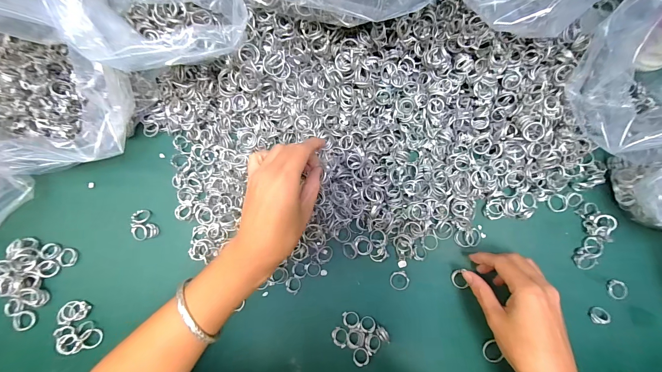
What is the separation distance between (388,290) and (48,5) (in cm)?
42.0

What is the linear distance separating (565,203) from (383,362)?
11.45 inches

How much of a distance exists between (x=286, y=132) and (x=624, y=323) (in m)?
0.446

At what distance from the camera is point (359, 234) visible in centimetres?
35.7

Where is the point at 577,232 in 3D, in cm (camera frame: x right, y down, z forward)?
(30.0, 5.6, 35.5)

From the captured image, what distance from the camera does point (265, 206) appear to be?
248mm

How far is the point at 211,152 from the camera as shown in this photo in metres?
0.377

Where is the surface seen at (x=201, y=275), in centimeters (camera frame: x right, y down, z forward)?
(-11.8, 8.2, 26.8)

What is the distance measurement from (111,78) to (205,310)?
0.264 m

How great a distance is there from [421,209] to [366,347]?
0.170 m

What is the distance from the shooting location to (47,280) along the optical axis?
35.1cm

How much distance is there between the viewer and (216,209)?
1.170 feet

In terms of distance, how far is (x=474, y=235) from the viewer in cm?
35.6

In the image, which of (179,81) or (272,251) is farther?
(179,81)

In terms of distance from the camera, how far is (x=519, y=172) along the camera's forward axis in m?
0.354

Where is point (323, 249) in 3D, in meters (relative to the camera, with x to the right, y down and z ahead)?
(-0.010, 0.076, 0.350)

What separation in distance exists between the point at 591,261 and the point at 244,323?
0.414 meters

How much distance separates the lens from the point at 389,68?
1.169 ft

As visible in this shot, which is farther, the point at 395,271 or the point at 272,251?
the point at 395,271

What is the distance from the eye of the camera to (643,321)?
33.4 centimetres
